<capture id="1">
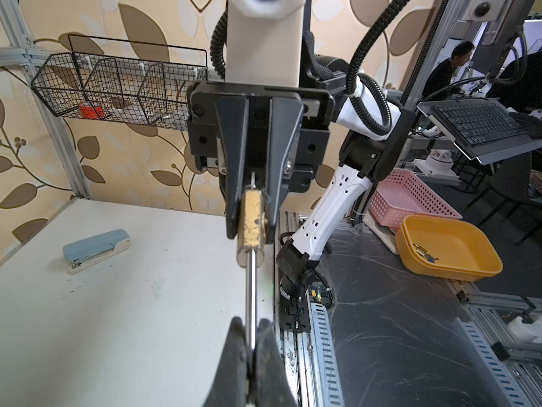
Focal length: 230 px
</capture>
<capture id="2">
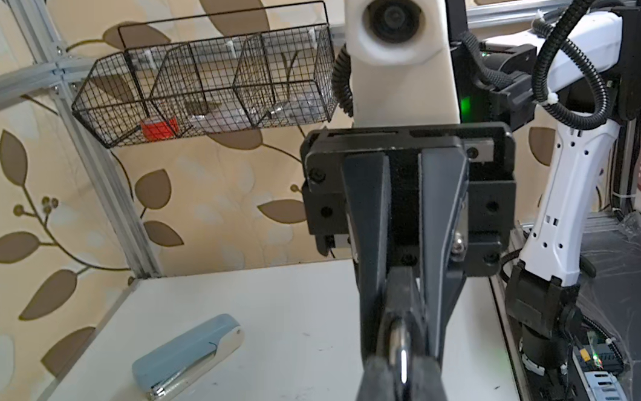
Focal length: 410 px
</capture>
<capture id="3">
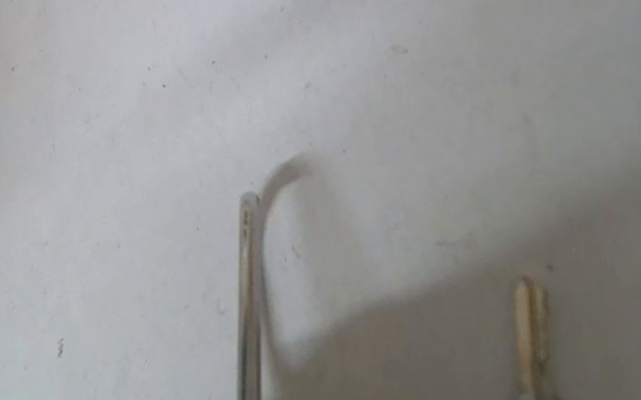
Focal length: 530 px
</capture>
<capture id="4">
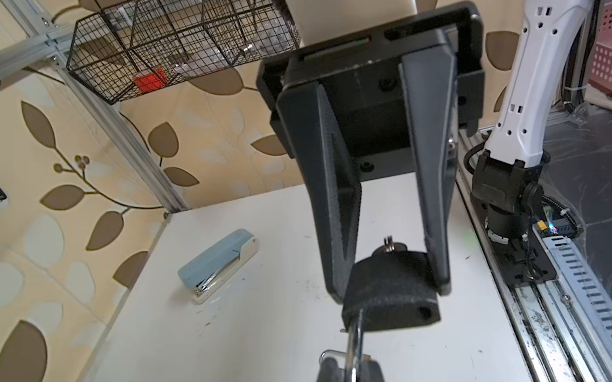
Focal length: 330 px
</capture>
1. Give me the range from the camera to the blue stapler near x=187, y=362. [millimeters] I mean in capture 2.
680 mm.
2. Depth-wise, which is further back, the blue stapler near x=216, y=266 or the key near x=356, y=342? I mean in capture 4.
The blue stapler.
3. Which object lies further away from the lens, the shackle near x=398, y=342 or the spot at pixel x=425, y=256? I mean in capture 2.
The spot at pixel x=425, y=256.
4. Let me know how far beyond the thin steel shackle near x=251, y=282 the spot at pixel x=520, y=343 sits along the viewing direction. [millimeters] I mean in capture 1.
498 mm.
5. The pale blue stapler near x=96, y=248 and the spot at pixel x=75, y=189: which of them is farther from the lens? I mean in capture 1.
The spot at pixel x=75, y=189.
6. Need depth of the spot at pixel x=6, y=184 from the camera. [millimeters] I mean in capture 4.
614 mm.
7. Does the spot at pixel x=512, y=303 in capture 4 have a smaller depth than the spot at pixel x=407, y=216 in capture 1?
Yes.
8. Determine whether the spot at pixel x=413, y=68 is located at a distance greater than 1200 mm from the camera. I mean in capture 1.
No.
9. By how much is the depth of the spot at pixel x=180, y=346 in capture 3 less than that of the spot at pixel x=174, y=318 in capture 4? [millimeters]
504 mm.
